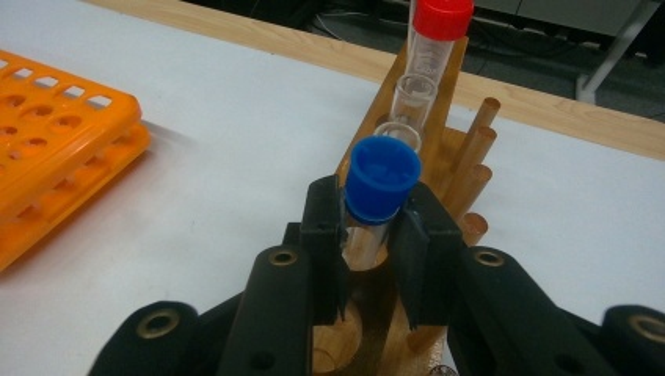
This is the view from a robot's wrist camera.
To pick up the blue screw cap, how wide is it across?

I'd say 1.3 centimetres.

